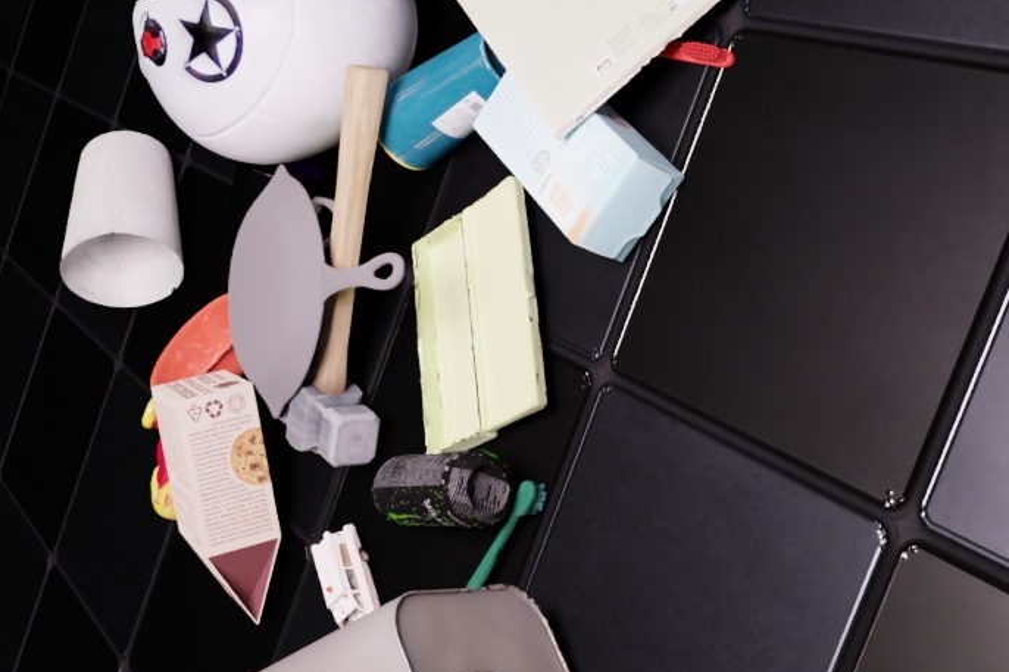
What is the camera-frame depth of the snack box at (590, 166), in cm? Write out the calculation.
Opposite edges: (494, 88), (650, 226)
Real size across the view ≈ 14.8 cm
Apparent size = √((650 − 494)² + (226 − 88)²) = 208 px
Focal length ≈ 1350 px
Depth = focal length × real size ÷ apparent size = 1350 × 14.8 ÷ 208 = 96.1 cm
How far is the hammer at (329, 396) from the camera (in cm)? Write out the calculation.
Opposite edges: (346, 70), (334, 465)
Real size across the view ≈ 32.4 cm
Apparent size = √((346 − 334)² + (465 − 70)²) = 395 px
Depth = focal length × real size ÷ apparent size = 1350 × 32.4 ÷ 395 = 110.7 cm
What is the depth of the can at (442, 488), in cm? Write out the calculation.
Opposite edges: (371, 488), (513, 488)
Real size across the view ≈ 10.3 cm
Apparent size = 513 − 371 = 142 px
Depth = focal length × real size ÷ apparent size = 1350 × 10.3 ÷ 142 = 97.9 cm
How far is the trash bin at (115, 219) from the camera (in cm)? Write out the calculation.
Opposite edges: (121, 130), (121, 308)
Real size across the view ≈ 20.0 cm
Apparent size = 308 − 130 = 178 px
Depth = focal length × real size ÷ apparent size = 1350 × 20.0 ÷ 178 = 151.7 cm
